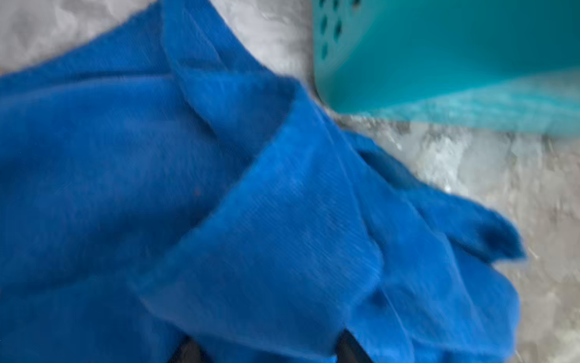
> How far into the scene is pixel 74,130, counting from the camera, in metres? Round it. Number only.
0.08
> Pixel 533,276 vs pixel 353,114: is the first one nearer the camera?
no
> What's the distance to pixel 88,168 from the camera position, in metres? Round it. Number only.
0.08
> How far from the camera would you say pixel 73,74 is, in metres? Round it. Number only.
0.09
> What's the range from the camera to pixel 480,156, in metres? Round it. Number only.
0.19
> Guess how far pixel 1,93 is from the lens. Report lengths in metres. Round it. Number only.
0.08
